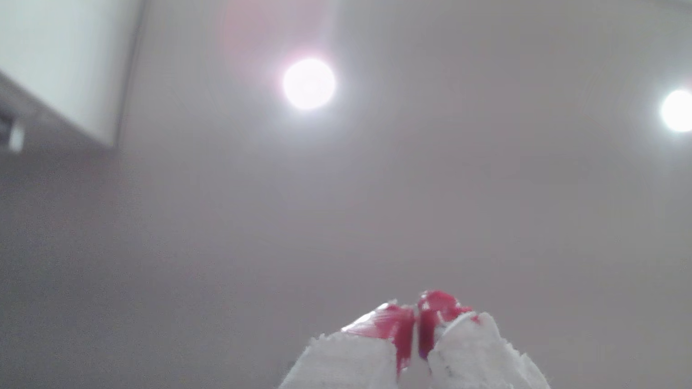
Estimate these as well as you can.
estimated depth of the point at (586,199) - 88.3cm
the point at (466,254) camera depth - 88.1cm
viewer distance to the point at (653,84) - 90.2cm
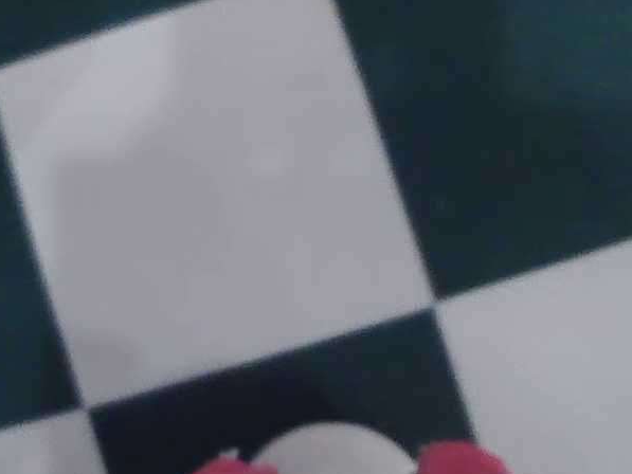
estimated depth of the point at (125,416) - 13.1cm
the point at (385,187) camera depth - 13.1cm
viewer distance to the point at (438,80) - 13.2cm
